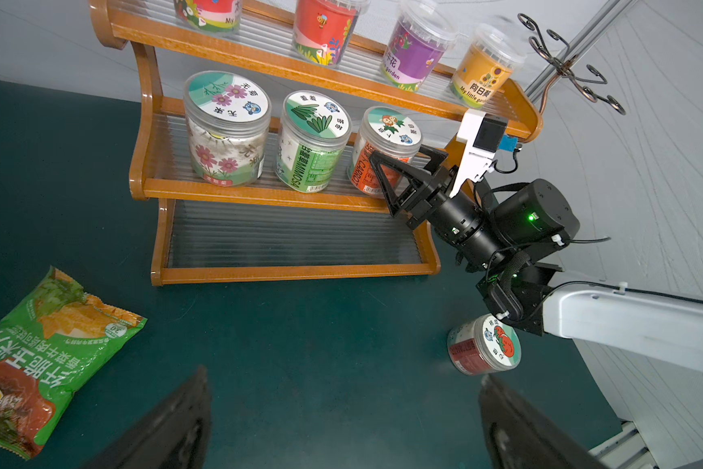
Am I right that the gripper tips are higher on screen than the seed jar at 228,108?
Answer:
no
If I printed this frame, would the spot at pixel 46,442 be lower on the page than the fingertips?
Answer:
yes
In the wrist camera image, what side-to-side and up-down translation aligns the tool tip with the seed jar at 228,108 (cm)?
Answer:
left 11.6 cm, up 7.0 cm
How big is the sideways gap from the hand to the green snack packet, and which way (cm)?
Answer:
left 32.1 cm
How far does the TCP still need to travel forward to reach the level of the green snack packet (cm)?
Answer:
around 12.4 cm
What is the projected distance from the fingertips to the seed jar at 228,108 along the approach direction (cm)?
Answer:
around 22.9 cm
